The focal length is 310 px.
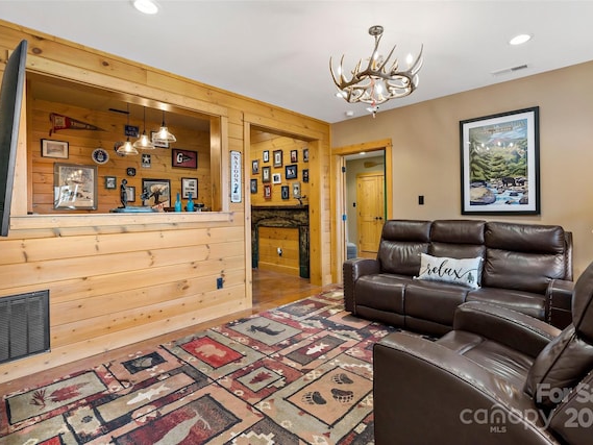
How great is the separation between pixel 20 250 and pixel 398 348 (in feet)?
8.91

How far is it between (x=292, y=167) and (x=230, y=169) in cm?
211

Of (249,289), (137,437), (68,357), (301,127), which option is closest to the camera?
(137,437)

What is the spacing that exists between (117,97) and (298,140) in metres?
2.79

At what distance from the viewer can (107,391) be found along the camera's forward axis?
6.98 ft

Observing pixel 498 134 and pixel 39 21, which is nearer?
pixel 39 21

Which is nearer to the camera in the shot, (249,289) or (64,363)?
(64,363)

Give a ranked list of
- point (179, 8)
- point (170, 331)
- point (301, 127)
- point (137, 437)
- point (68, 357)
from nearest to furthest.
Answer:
point (137, 437), point (179, 8), point (68, 357), point (170, 331), point (301, 127)

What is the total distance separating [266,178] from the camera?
6158 millimetres

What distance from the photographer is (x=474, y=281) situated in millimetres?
2846

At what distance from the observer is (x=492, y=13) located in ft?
7.04

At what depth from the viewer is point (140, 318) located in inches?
118

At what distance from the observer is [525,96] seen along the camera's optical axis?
3.22m

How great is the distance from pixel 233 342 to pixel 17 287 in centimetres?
166

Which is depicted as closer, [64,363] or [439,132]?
[64,363]

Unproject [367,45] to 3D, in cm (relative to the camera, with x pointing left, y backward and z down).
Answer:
(-60, -262, -150)

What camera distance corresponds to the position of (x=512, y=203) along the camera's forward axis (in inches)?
131

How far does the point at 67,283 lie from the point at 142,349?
0.80m

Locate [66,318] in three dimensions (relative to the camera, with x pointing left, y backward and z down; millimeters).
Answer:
(1835, -2601, 766)

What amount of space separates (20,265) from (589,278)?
3.29m

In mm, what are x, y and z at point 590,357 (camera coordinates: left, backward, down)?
(-861, -880, 396)

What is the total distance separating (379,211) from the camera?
7.67 meters

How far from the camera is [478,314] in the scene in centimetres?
181
